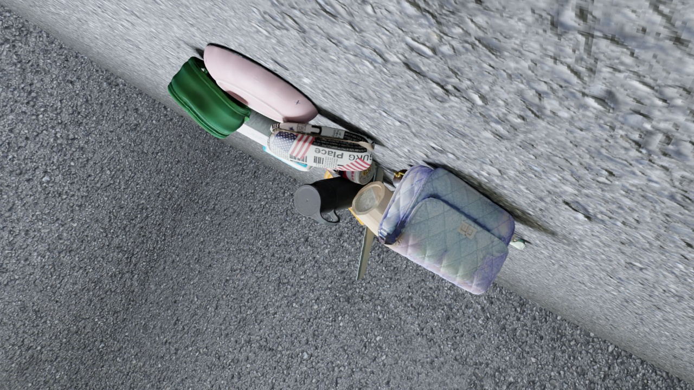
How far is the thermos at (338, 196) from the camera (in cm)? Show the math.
Edge pixels: (323, 223), (380, 168)
Real size across the line of sight ≈ 15.6 cm
Size in pixels = √((380 − 323)² + (223 − 168)²) = 79 px
Focal length ≈ 500 px
Distance from the camera = focal length × real size / size in pixels = 500 × 15.6 / 79 = 98.7 cm
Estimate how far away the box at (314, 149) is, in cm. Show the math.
Edge pixels: (268, 139), (372, 156)
Real size across the line of sight ≈ 16.0 cm
Size in pixels = √((372 − 268)² + (156 − 139)²) = 105 px
Distance from the camera = focal length × real size / size in pixels = 500 × 16.0 / 105 = 76.2 cm
